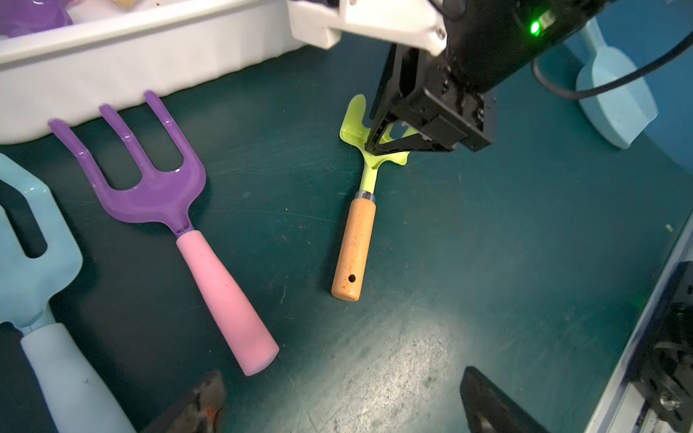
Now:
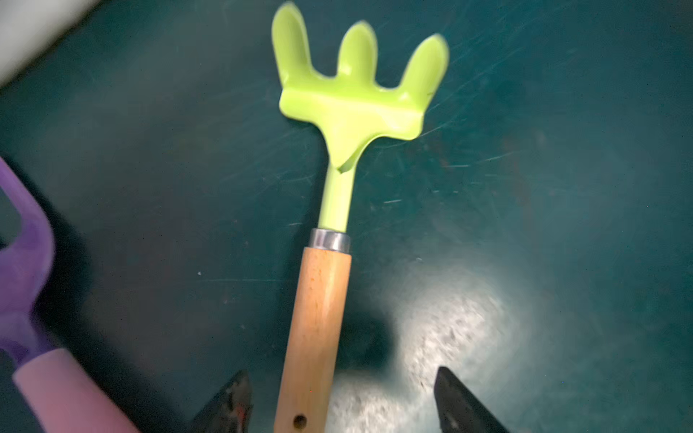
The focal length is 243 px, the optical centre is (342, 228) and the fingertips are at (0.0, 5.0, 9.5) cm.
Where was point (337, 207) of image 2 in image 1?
[370, 183]
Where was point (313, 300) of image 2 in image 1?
[360, 220]
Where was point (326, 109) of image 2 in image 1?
[364, 141]
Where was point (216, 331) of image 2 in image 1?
[293, 242]
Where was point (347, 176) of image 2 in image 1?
[374, 171]
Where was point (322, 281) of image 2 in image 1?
[364, 213]
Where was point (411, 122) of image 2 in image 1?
[402, 157]
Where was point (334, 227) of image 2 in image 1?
[369, 191]
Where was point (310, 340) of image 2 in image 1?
[358, 238]
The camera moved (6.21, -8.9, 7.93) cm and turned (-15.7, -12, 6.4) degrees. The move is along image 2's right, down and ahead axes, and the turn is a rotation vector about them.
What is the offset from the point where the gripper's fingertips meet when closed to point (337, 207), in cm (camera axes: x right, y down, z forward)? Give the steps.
Same point in image 1: (370, 183)
Lens distortion: small
With the camera's turn undone = (370, 183) rotated by (15.7, 12, -6.4) degrees = (419, 98)
Parallax in y = 98 - 207 = -109 px
Pixels from centre = 98 - 228 = -130 px
Depth = (focal length * move down - pixels from centre * move ahead) / parallax = (243 * (-8.9) - (-130) * 7.93) / (-109) = (-2162.7 - (-1030.9)) / (-109) = -1131.8 / (-109) = 10.4 cm
Right of the camera = (x - centre x) * depth / focal length = (337 - 342) * 10.4 / 243 = -0.2 cm
Down from the camera = (y - centre y) * depth / focal length = (207 - 228) * 10.4 / 243 = -0.9 cm
From the fingertips = (right, down, depth) - fingertips = (-0.2, -0.9, 10.4) - (0.0, 5.0, 9.5) = (-0.2, -5.9, 0.9) cm
Between the fingers? no
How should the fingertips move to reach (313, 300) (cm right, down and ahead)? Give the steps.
Same point in image 1: (360, 220)
Lens distortion: small
With the camera's turn undone = (360, 220) rotated by (15.7, 12, -6.4) degrees = (410, 144)
Parallax in y = 144 - 300 = -156 px
Pixels from centre = 144 - 228 = -84 px
Depth = (focal length * move down - pixels from centre * move ahead) / parallax = (243 * (-8.9) - (-84) * 7.93) / (-156) = (-2162.7 - (-666.12)) / (-156) = -1496.58 / (-156) = 9.6 cm
Right of the camera: about -1.1 cm
Down from the camera: about 2.6 cm
From the fingertips = (right, down, depth) - fingertips = (-1.1, 2.6, 9.6) - (0.0, 5.0, 9.5) = (-1.1, -2.4, 0.1) cm
Between the fingers? no
